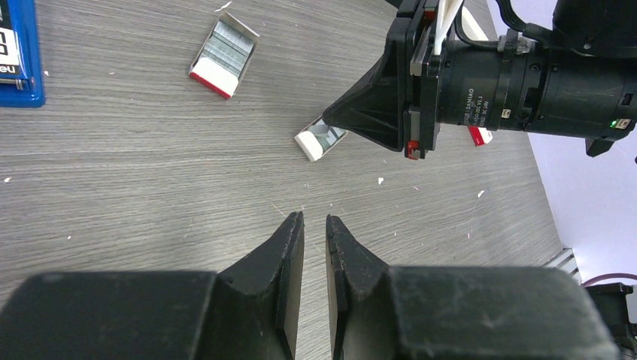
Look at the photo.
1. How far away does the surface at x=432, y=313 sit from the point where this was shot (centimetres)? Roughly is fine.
Close to 3 centimetres.
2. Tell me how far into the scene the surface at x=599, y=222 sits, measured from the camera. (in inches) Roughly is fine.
I'd estimate 25 inches.
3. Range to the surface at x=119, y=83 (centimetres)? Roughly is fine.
It's roughly 23 centimetres from the lens.
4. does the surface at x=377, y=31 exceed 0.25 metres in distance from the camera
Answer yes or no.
yes
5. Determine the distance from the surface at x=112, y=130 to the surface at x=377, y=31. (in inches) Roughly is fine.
I get 14 inches.
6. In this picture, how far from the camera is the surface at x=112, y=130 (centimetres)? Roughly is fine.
Roughly 22 centimetres from the viewpoint.
